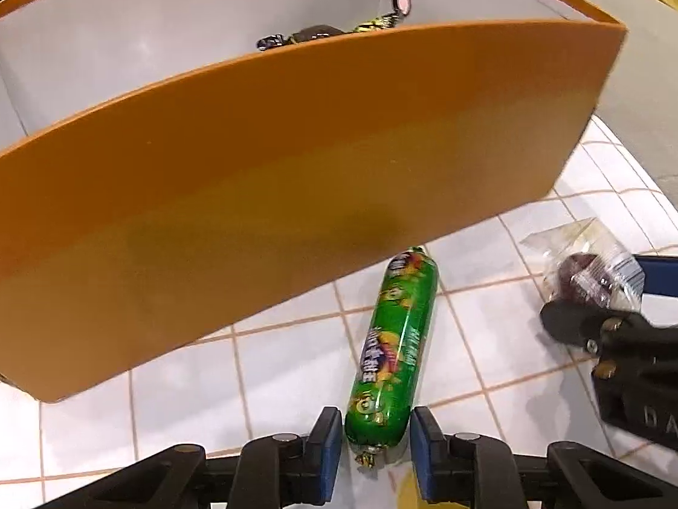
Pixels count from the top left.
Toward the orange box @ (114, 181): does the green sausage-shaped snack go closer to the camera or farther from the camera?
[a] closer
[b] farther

[a] closer

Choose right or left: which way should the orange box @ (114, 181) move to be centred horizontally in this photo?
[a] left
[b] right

[b] right

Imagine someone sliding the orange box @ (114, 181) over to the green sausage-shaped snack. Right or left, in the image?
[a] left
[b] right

[b] right

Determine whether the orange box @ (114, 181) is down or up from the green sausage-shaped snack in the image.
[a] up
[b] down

[a] up

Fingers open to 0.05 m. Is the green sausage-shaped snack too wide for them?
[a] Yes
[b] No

[b] No

